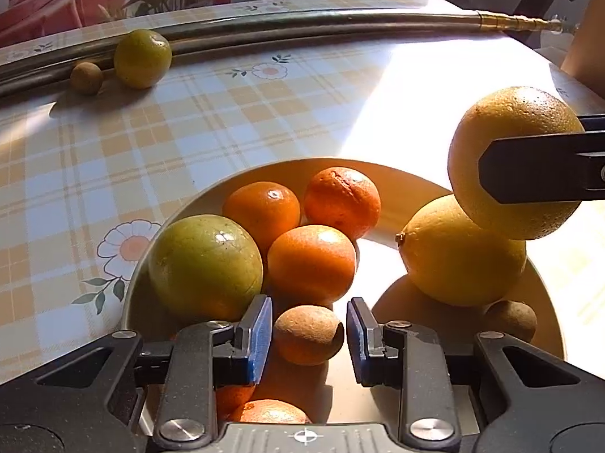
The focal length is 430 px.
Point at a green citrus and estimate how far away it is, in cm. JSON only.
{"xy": [205, 267], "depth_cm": 15.0}
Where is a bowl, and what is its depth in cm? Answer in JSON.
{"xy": [544, 304], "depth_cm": 17.9}
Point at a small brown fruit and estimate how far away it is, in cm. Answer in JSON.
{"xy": [308, 333], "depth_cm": 14.4}
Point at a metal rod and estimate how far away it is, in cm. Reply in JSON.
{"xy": [314, 22], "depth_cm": 39.7}
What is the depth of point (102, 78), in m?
0.301
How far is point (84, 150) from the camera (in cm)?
25.4
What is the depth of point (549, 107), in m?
0.116
